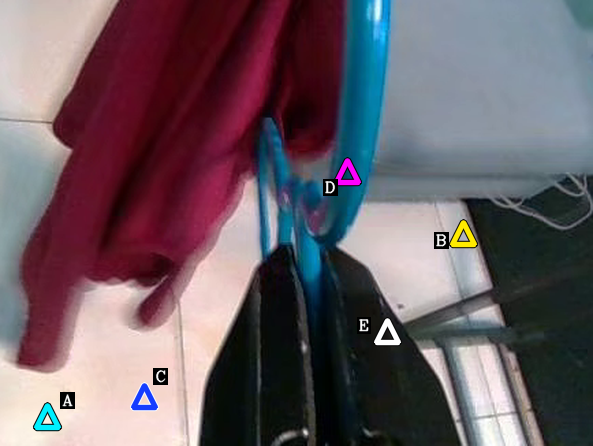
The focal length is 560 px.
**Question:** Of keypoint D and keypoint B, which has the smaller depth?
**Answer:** Keypoint D.

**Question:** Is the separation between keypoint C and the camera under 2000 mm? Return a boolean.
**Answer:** True

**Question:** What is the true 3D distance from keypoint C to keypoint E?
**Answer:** Approximately 836 mm.

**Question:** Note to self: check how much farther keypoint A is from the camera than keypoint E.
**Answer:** Approximately 704 mm.

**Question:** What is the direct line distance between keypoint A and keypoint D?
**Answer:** Approximately 846 mm.

